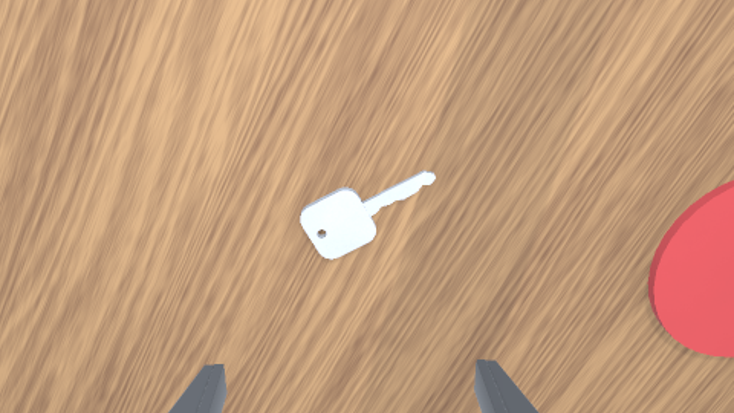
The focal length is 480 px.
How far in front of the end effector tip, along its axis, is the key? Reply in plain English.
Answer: Approx. 7.8 centimetres.
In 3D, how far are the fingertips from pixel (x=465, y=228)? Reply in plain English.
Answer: Estimated at 9.7 centimetres.
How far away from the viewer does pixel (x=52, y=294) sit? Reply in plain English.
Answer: 20.3 centimetres.
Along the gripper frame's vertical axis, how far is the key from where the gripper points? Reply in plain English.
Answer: 0.7 centimetres up in the wrist view.
